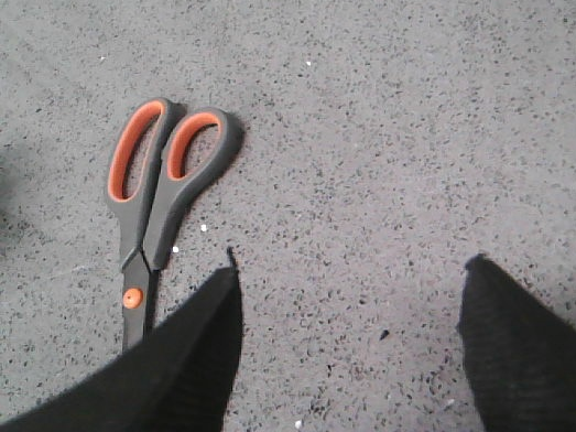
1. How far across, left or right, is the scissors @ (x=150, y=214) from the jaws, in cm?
From here, 10.8cm left.
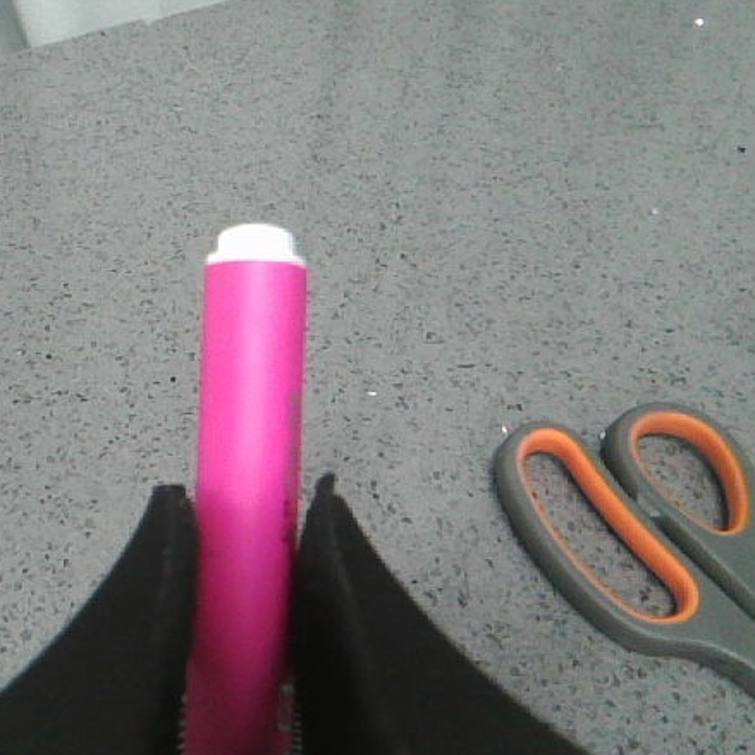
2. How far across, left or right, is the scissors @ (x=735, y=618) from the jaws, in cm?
From here, 12.8cm right.
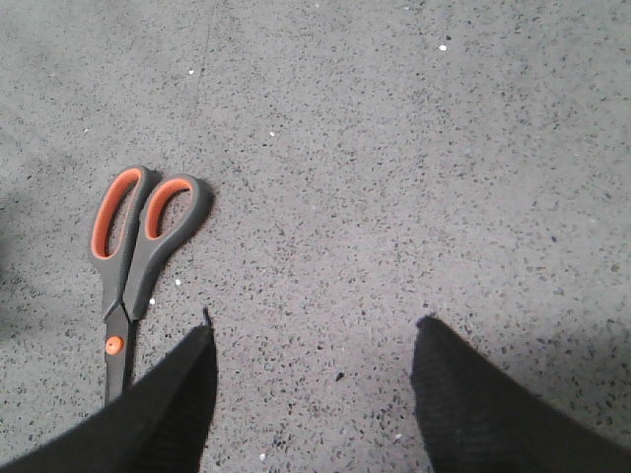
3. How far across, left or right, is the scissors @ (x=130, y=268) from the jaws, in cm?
From here, 11.1cm left.
